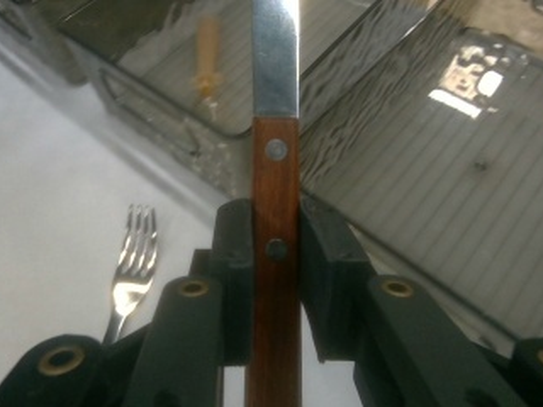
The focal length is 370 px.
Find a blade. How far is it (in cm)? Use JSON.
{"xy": [275, 65], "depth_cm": 9.4}
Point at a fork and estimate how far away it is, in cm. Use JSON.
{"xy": [138, 253], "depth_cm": 23.6}
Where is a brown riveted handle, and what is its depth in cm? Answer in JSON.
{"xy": [274, 368], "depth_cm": 8.4}
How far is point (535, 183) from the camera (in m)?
0.242
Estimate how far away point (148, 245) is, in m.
0.238
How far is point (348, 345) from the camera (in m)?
0.073
